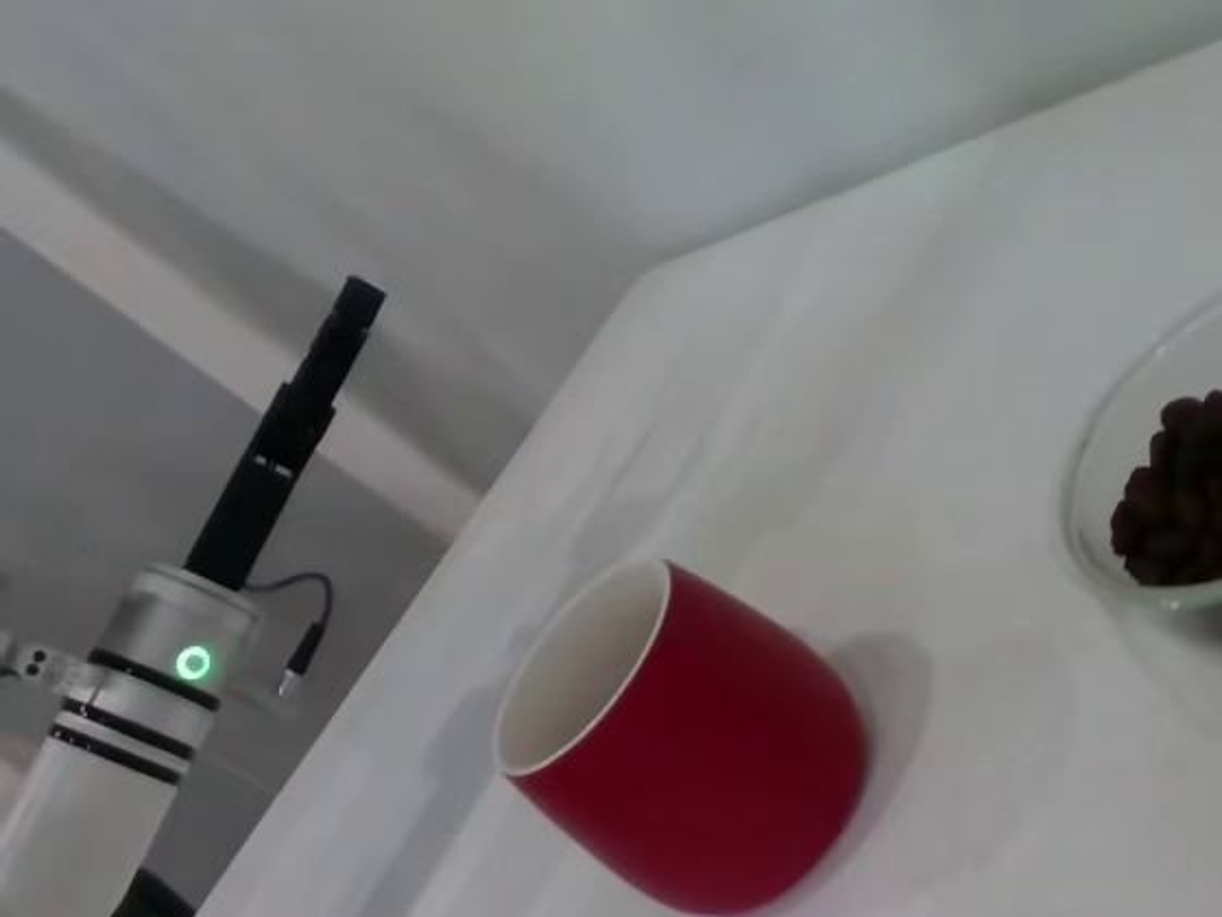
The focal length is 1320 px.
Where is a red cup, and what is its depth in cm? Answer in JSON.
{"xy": [699, 756], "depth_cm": 34.3}
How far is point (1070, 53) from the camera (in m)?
0.558
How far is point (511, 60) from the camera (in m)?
0.799
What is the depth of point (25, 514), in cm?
154.2
